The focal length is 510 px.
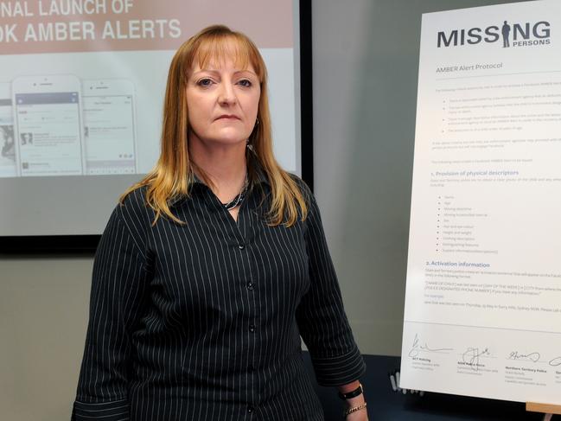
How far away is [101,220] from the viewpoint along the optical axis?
181 cm

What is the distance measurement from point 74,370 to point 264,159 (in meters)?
1.25

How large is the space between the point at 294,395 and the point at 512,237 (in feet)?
2.09

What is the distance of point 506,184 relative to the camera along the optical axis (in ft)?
4.10

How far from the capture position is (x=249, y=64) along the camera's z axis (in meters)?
1.06

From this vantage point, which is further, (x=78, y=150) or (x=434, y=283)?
(x=78, y=150)

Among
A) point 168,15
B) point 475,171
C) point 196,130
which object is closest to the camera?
point 196,130

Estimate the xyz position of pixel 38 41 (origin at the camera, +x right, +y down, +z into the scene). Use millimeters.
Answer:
(-829, -580, 1760)

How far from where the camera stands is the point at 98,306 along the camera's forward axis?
1032mm

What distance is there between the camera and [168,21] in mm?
1741

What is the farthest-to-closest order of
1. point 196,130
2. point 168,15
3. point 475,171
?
1. point 168,15
2. point 475,171
3. point 196,130

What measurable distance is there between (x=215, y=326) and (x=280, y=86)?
3.25ft

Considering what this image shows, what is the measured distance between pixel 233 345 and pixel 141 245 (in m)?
0.27

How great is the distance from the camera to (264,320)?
1.03 m

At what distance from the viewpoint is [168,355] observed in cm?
101

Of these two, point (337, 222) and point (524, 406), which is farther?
point (337, 222)

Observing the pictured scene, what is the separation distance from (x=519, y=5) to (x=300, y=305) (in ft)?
3.05

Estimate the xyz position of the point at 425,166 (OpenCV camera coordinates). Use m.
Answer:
(0.38, -0.11, 1.33)

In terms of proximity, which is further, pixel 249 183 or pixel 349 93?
pixel 349 93

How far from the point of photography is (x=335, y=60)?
68.8 inches

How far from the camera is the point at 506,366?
1218mm

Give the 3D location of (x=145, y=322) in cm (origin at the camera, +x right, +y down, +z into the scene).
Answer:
(-28, 23, 105)

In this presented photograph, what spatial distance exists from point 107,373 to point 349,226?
3.32 feet
